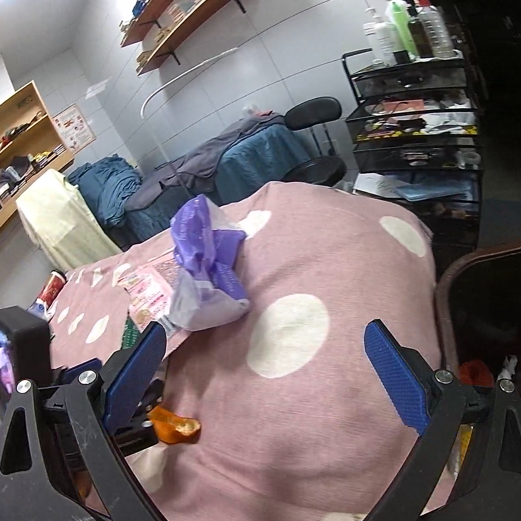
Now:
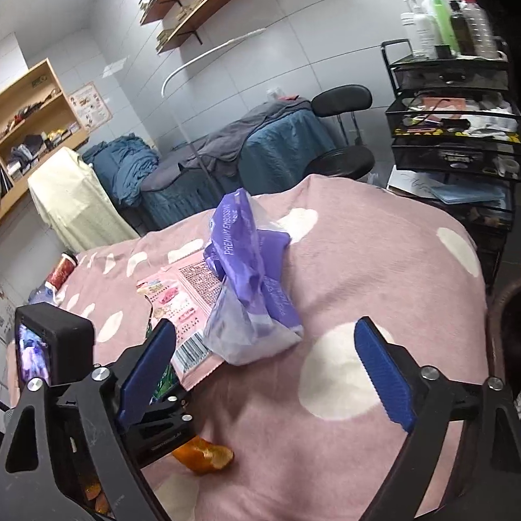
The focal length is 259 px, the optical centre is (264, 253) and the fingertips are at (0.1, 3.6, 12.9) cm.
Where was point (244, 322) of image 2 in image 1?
[194, 291]
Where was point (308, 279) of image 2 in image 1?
[258, 265]
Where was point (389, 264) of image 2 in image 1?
[327, 247]
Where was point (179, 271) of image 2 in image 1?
[153, 267]
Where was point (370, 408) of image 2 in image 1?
[305, 364]
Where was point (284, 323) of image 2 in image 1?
[231, 296]
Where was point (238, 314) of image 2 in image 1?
[190, 287]
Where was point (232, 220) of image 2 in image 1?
[189, 217]
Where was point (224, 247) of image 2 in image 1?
[179, 235]
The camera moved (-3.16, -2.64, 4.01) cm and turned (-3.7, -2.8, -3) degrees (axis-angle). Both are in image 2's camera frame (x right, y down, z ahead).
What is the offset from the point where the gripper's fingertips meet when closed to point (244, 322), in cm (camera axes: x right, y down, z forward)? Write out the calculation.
In image 1: (194, 291)
Lens distortion: small
With the camera's turn undone = (194, 291) rotated by (3.7, 2.8, 3) degrees = (206, 270)
Parallax in y = 270 - 322 = -52 px
Pixels from centre = 270 - 253 = 17 px
Depth = (focal length * move down - pixels from centre * move ahead) / parallax = (259 * (-2.64) - 17 * 4.01) / (-52) = (-683.76 - 68.17) / (-52) = -751.93 / (-52) = 14.5 cm
Right of the camera = (x - centre x) * depth / focal length = (244 - 264) * 14.5 / 259 = -1.1 cm
Down from the camera = (y - centre y) * depth / focal length = (322 - 253) * 14.5 / 259 = 3.9 cm
From the fingertips = (right, down, depth) - fingertips = (-1.1, 3.9, 14.5) - (0.1, 3.6, 12.9) = (-1.2, 0.3, 1.6) cm
Would closing now pinch that exact spot? maybe
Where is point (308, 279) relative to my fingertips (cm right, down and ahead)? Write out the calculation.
In image 1: (258, 265)
Lens distortion: small
With the camera's turn undone = (258, 265) rotated by (3.7, 2.8, 3) degrees = (270, 248)
Parallax in x = 270 - 308 = -38 px
Pixels from centre = 270 - 264 = 6 px
Depth = (focal length * move right - pixels from centre * move ahead) / parallax = (259 * (-3.16) - 6 * 4.01) / (-38) = (-818.44 - 24.06) / (-38) = -842.5 / (-38) = 22.2 cm
Right of the camera = (x - centre x) * depth / focal length = (308 - 264) * 22.2 / 259 = 3.8 cm
Down from the camera = (y - centre y) * depth / focal length = (279 - 253) * 22.2 / 259 = 2.2 cm
From the fingertips = (right, down, depth) - fingertips = (3.8, 2.2, 22.2) - (0.1, 3.6, 12.9) = (3.7, -1.4, 9.3) cm
Would closing now pinch that exact spot? no
